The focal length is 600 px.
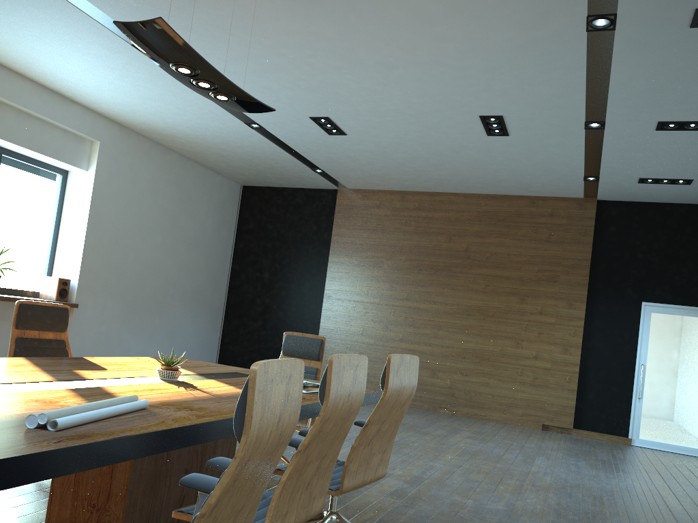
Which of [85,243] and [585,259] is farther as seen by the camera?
[585,259]

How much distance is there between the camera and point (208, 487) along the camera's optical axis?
193cm

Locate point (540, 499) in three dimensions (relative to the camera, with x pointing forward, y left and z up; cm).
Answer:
(505, -160, -176)

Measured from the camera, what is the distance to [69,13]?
5.48 m

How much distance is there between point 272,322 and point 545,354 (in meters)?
4.93

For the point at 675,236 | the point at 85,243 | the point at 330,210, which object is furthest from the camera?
the point at 330,210

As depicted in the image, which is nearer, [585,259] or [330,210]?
[585,259]

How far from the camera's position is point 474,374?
389 inches

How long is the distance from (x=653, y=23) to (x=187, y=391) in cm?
415

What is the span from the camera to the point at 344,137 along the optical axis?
318 inches

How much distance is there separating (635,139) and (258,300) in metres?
7.15

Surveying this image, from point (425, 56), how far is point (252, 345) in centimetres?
732

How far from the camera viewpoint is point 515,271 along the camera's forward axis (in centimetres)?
981

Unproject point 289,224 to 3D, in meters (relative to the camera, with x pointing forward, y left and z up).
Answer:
(11.49, 1.14, 1.24)

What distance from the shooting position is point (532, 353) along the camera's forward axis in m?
9.58

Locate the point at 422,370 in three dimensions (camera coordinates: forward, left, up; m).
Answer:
(10.19, -1.24, -1.38)

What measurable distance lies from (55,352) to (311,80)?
12.1 ft

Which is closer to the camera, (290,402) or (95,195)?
(290,402)

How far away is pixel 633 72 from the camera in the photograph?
17.1 feet

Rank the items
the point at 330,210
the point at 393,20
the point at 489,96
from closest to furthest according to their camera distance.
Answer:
the point at 393,20, the point at 489,96, the point at 330,210

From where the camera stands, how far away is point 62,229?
8575 mm

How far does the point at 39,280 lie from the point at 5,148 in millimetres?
1808

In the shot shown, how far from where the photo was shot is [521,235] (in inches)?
387
